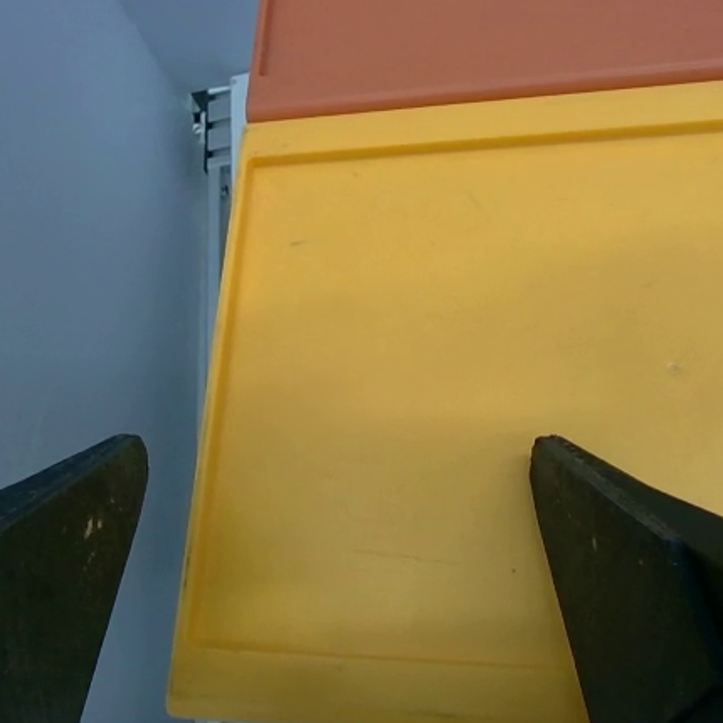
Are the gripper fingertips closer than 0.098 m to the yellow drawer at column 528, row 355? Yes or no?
yes
